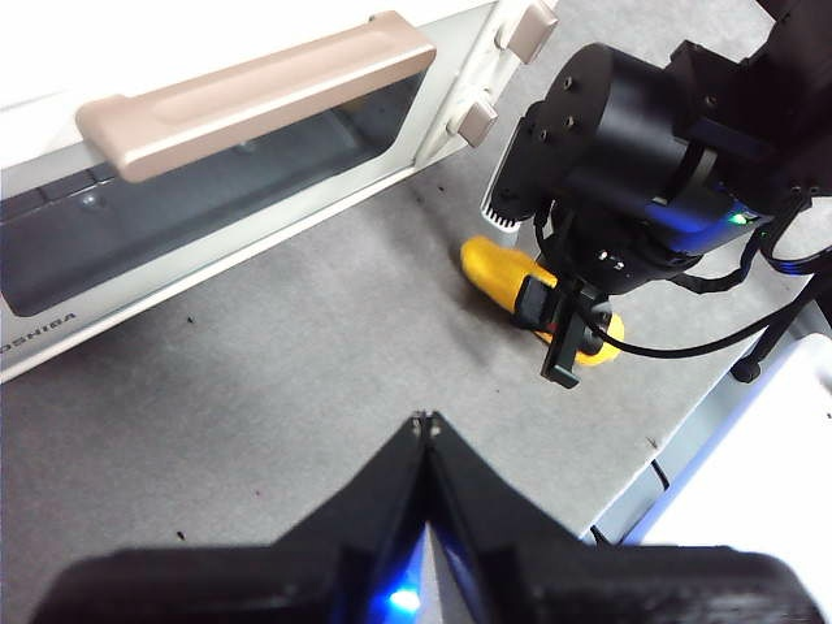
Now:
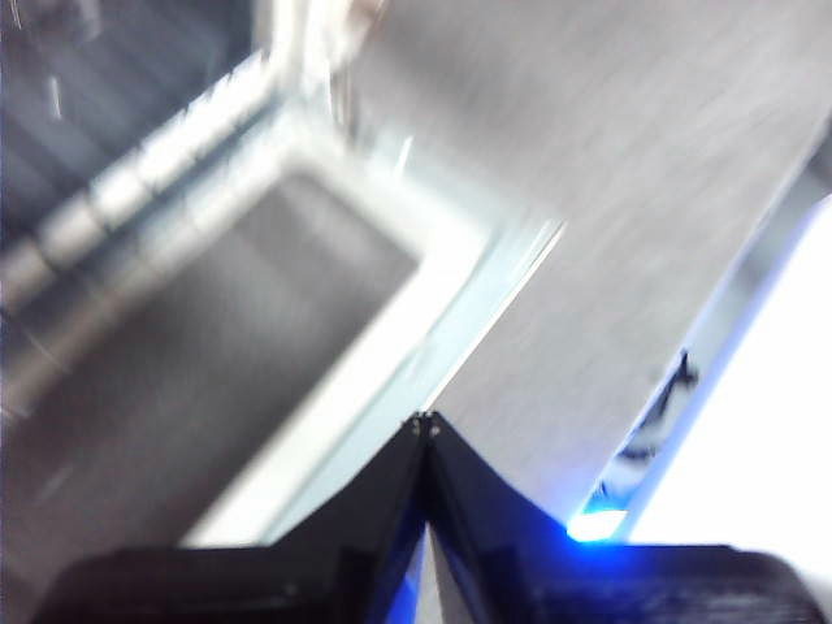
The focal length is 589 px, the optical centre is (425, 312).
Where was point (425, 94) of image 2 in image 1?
hidden
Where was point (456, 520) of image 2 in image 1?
on the gripper
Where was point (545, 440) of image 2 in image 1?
[559, 473]
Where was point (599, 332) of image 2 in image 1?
[612, 398]
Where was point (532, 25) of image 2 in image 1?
hidden
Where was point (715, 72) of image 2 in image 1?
hidden
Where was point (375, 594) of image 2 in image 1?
on the gripper
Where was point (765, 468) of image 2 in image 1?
[737, 541]
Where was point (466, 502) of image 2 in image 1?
on the gripper
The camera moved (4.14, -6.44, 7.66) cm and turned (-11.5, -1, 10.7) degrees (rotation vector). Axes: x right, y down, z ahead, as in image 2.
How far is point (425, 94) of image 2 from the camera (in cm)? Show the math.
In image 1: hidden, so can't triangulate
Depth ≈ 38.5 cm
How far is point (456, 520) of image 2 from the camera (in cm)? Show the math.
In image 1: it moves with the camera, so can't triangulate
Depth ≈ 8.5 cm
